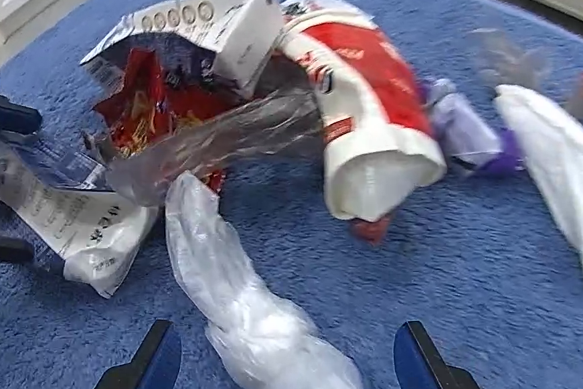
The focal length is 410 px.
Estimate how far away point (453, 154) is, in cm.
18.8
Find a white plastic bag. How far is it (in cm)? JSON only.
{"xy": [270, 347], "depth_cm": 13.0}
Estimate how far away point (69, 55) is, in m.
0.297
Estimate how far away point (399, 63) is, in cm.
18.6
